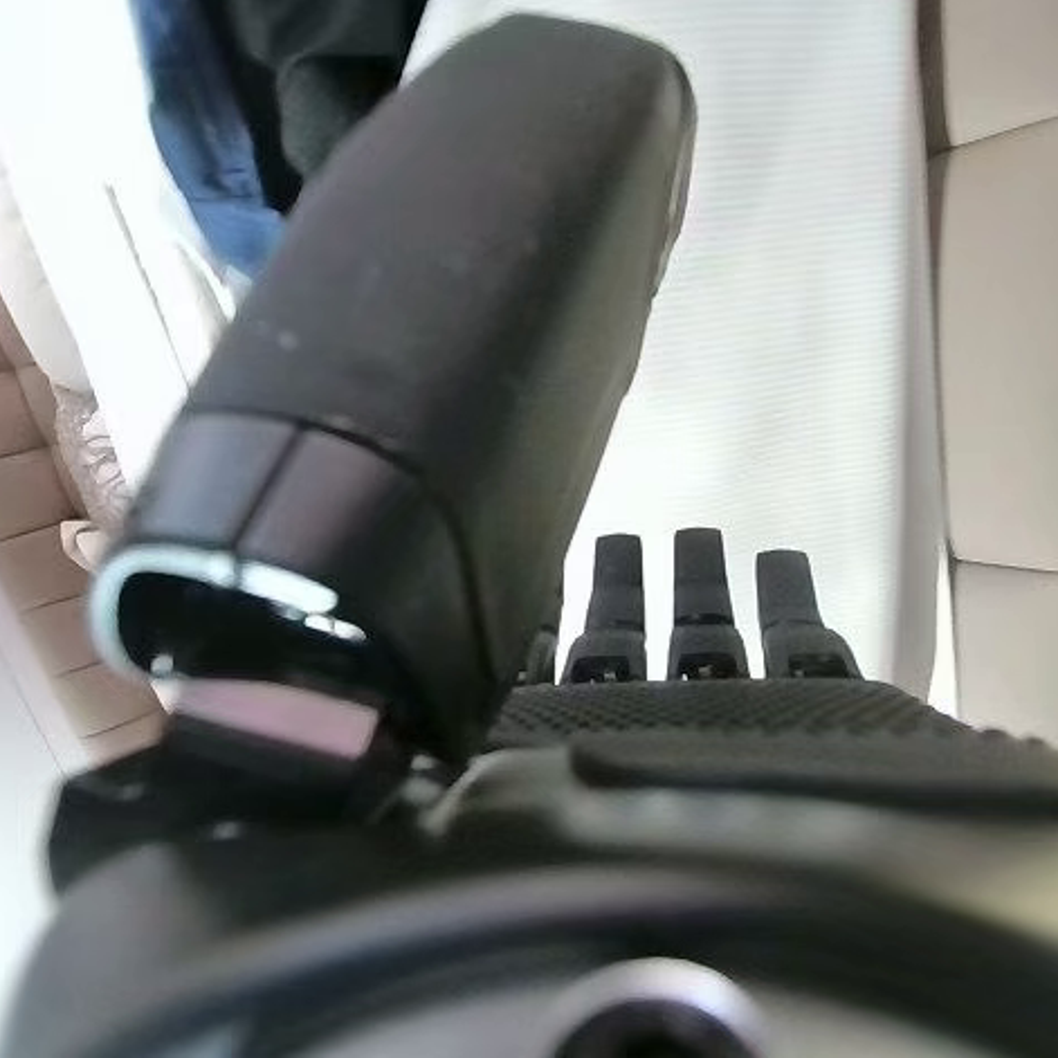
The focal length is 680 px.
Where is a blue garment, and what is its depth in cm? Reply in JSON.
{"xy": [201, 131], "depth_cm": 30.8}
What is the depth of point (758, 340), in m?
0.324
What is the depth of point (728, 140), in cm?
29.5
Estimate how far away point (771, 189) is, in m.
0.302
